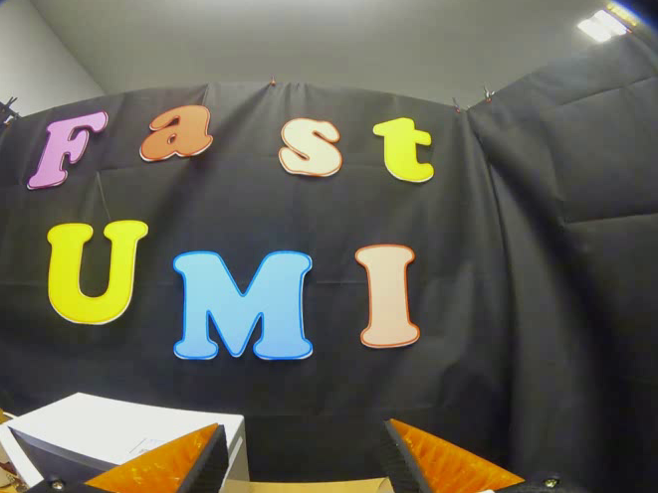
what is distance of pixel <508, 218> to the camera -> The depth at pixel <508, 218> is 30.6 inches.
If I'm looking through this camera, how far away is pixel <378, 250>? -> Measured from the camera, pixel <378, 250> is 31.8 inches away.
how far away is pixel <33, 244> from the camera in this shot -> In camera coordinates, pixel <33, 244> has a depth of 24.0 inches.
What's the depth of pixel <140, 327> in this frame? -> In camera coordinates, pixel <140, 327> has a depth of 25.4 inches.
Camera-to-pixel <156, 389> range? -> In this image, the depth of pixel <156, 389> is roughly 24.0 inches.
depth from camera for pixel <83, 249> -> In this image, the depth of pixel <83, 249> is roughly 25.7 inches.
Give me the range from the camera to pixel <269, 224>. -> Measured from the camera, pixel <269, 224> is 30.6 inches away.
